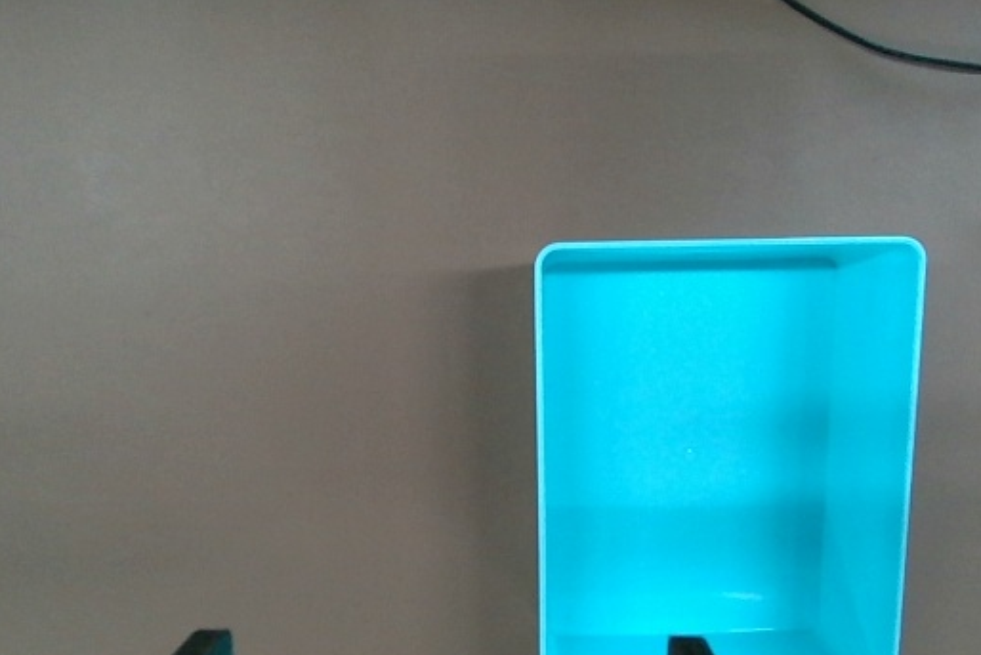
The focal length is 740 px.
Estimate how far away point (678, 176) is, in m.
0.540
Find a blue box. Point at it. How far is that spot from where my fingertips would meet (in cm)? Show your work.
Where the fingertips would meet: pixel (455, 650), depth ≈ 16.4 cm
Blue box: pixel (726, 382), depth ≈ 56.2 cm
Forward = object depth - fingertip depth = 56.2 - 16.4 = 39.8 cm
Right of the fingertips ≈ 17.9 cm
Down from the fingertips ≈ -5.8 cm
Total distance = √(forward² + right² + down²) = √(39.8² + 17.9² + (-5.8)²) = 44.0 cm
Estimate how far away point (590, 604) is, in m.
0.589
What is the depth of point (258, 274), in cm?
54.9
